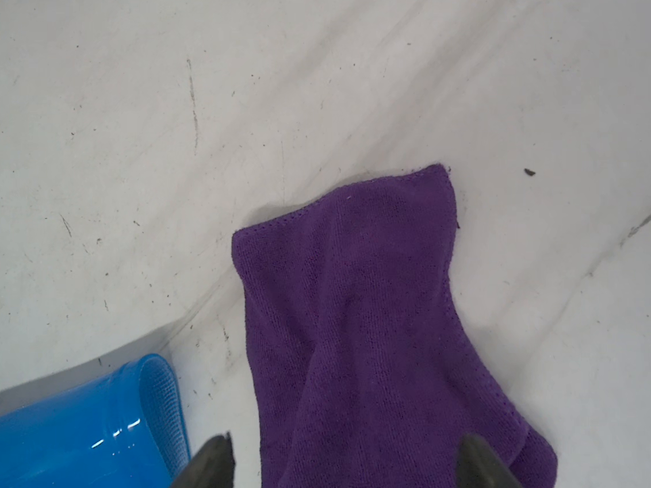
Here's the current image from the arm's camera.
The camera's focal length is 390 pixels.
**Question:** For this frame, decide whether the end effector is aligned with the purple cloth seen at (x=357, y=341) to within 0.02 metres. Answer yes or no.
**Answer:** No.

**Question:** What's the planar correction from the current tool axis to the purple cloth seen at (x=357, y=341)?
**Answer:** Right by 0.004 metres, down by 0.039 metres.

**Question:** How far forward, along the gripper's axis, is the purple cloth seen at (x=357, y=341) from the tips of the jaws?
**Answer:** 0.085 metres.

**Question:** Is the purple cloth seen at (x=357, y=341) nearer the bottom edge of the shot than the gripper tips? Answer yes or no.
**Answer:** No.

